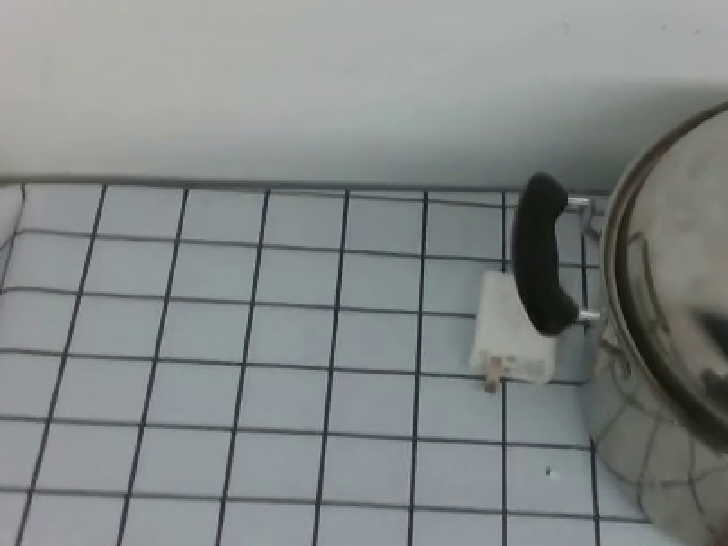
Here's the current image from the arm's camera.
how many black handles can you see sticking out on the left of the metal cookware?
just one

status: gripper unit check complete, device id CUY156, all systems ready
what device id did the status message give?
The device id is CUY156.

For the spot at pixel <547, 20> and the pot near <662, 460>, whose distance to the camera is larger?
spot at pixel <547, 20>

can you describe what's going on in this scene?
A shiny metal pot sits at the right edge on a white surface with a dark grid pattern. A small whitish object lies partly under its black side handle, and there's a plain pale wall behind. Most of the surface on the left is empty.

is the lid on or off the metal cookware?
on

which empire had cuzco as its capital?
Cuzco was the capital of the Inca Empire.

